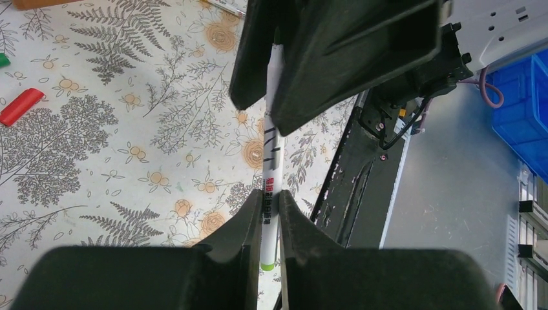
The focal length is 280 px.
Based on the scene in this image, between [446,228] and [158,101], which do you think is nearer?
[158,101]

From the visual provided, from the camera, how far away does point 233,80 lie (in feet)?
0.444

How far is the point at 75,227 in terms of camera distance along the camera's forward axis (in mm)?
262

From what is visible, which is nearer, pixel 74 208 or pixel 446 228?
pixel 74 208

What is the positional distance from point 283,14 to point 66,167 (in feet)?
0.855

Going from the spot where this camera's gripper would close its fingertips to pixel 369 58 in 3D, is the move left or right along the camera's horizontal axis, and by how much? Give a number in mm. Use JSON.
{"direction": "right", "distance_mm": 44}

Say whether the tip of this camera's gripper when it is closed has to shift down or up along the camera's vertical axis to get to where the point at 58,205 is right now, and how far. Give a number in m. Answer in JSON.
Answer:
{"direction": "down", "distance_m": 0.026}

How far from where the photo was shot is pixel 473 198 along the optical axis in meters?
0.574

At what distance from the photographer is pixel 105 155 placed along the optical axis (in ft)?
0.942

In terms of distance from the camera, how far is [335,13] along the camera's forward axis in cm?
9.9

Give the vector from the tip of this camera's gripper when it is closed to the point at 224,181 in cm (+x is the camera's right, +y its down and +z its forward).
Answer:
(-5.9, 1.0, 19.1)

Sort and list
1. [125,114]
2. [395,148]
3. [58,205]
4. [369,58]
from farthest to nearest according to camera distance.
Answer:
[395,148], [125,114], [58,205], [369,58]

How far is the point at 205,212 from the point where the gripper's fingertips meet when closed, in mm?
194

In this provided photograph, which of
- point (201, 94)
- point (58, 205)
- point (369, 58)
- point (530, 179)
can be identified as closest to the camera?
point (369, 58)

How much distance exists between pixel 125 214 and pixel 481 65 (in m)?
0.478

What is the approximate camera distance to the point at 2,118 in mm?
250

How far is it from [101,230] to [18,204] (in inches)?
2.78

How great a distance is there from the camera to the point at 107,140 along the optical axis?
29.1 centimetres

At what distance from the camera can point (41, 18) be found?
11.39 inches

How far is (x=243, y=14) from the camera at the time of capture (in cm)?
40.5

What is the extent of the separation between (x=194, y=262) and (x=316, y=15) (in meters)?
0.094

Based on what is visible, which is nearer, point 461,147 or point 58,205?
point 58,205

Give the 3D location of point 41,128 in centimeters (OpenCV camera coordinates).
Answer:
(-22.7, -2.8, 26.7)

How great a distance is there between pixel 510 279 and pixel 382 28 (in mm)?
703

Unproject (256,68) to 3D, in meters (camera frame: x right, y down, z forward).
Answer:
(-0.009, -0.044, 0.138)

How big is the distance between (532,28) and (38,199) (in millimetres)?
565

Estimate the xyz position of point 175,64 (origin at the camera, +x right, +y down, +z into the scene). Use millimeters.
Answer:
(-124, -115, 345)
